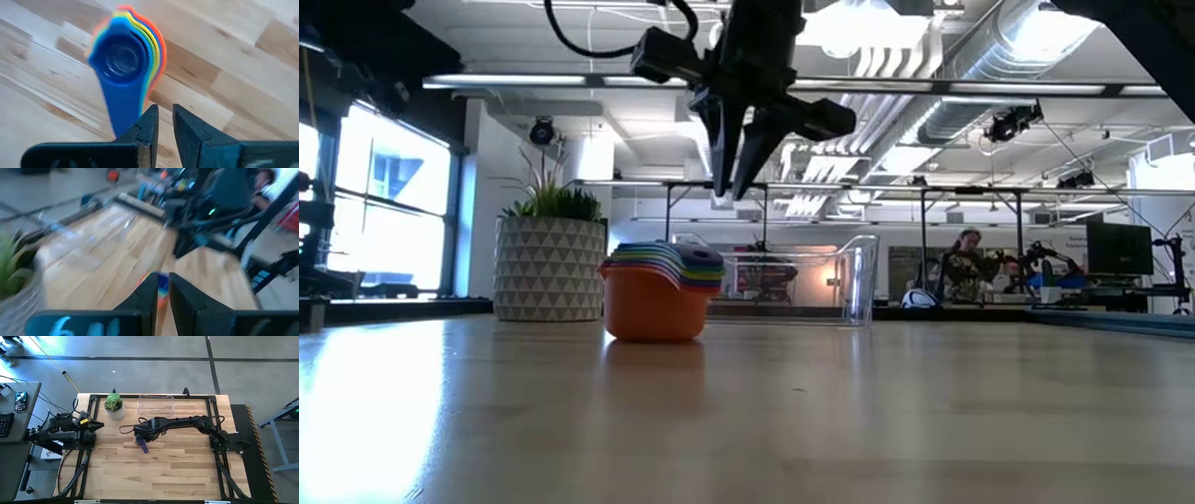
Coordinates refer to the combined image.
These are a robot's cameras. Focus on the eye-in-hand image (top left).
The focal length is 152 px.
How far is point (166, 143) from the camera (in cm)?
23.7
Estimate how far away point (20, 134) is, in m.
0.27
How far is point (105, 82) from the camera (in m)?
0.15
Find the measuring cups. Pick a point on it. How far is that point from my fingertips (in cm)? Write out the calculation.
Where the fingertips would meet: at (167, 110), depth ≈ 10.9 cm
Measuring cups: at (123, 56), depth ≈ 15.9 cm
Forward = object depth - fingertip depth = 15.9 - 10.9 = 5.0 cm
Right of the fingertips ≈ -4.0 cm
Down from the fingertips ≈ -4.8 cm
Total distance = √(forward² + right² + down²) = √(5.0² + (-4.0)² + (-4.8)²) = 8.0 cm
